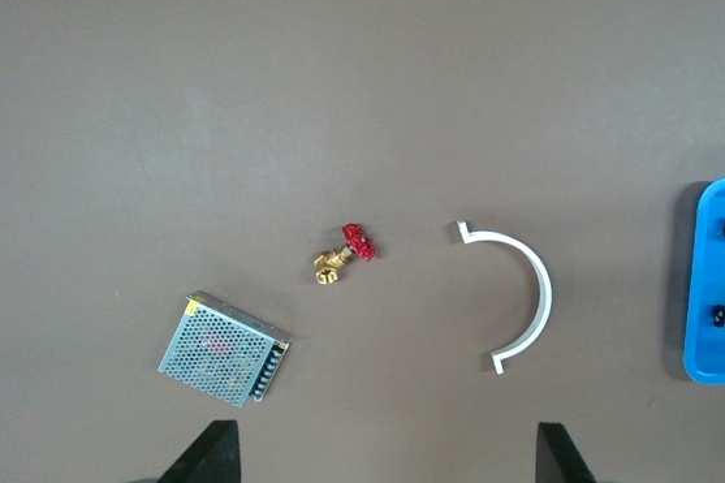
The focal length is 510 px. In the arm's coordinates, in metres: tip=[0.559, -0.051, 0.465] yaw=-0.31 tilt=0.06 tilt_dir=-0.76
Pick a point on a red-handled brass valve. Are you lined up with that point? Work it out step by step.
Red-handled brass valve: at (329, 261)
Spot straight below the gripper: (391, 267)
Offset right in the picture ≈ -0.072 m
Offset up in the picture ≈ 0.013 m
Picture right, in the arm's axes = (cos(yaw), sin(yaw)) = (cos(-0.31), sin(-0.31)) = (0.952, -0.305)
Picture up, in the arm's axes = (-sin(yaw), cos(yaw)) = (0.305, 0.952)
Move = offset right * picture right + offset up * picture up = -0.072 * (0.952, -0.305) + 0.013 * (0.305, 0.952) = (-0.065, 0.034) m
Goal = tip + move = (0.559, -0.051) + (-0.065, 0.034) = (0.494, -0.017) m
Distance to move = sqrt((-0.065)^2 + 0.034^2) = 0.073 m
Lined up (within 0.02 m)? 0.073 >= 0.02, so no
